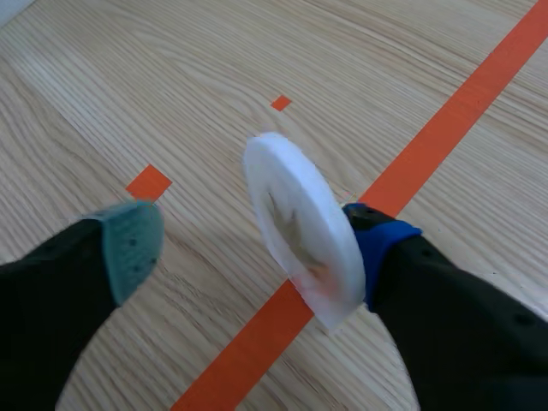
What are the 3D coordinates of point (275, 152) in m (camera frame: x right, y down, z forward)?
(-0.001, -0.014, 0.091)

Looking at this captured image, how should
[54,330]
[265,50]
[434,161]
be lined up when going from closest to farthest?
[54,330] < [434,161] < [265,50]

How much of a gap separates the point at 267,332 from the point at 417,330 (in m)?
0.079

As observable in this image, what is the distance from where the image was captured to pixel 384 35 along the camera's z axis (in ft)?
0.727

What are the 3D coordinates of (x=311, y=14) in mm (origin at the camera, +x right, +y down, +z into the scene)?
(22, -134, 236)

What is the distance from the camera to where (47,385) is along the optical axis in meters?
0.077

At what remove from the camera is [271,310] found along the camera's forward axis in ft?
0.507

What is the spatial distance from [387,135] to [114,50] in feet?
0.649

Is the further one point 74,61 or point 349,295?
point 74,61

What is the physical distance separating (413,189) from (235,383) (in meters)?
0.127

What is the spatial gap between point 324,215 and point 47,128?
0.688 feet

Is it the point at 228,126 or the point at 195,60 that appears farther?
the point at 195,60

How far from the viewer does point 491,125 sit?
0.187 m

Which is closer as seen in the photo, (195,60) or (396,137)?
(396,137)

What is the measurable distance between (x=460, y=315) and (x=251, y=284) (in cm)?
10.3

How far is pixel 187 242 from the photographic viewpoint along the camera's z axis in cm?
17.2

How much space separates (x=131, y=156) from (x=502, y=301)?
191 millimetres

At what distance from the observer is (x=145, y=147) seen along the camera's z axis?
0.652ft

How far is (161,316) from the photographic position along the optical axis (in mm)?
157

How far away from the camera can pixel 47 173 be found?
0.645 ft

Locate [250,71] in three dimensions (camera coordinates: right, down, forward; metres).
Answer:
(-0.019, -0.086, 0.218)

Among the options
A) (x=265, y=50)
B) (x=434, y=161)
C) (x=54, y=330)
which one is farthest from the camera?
(x=265, y=50)

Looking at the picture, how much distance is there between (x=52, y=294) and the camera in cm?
8.0
